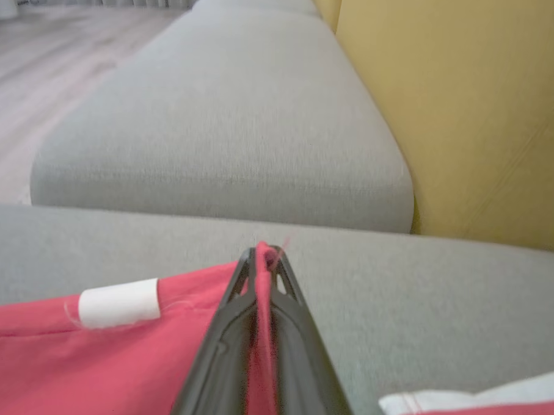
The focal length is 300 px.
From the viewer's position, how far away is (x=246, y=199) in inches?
15.26

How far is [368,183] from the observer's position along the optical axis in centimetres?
40.8

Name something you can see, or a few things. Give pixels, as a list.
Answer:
- white tag (118, 303)

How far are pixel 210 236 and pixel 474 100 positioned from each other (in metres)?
0.35

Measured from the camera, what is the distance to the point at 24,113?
1.16 meters

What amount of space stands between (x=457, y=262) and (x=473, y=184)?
0.488 ft

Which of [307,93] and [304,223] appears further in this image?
[307,93]

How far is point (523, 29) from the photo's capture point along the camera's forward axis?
316 mm

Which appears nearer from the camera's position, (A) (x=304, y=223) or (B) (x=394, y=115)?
(A) (x=304, y=223)

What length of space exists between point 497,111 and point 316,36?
2.258 ft

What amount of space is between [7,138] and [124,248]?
3.850 ft

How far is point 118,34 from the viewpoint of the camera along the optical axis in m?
2.12

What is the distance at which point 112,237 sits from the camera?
24.6cm

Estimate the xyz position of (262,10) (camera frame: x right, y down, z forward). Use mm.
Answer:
(-53, -697, 1114)

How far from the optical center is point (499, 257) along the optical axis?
0.955ft

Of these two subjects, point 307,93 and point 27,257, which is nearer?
point 27,257

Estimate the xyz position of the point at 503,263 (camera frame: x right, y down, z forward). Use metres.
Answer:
(0.209, 0.052, 0.282)

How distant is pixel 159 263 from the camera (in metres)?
0.22
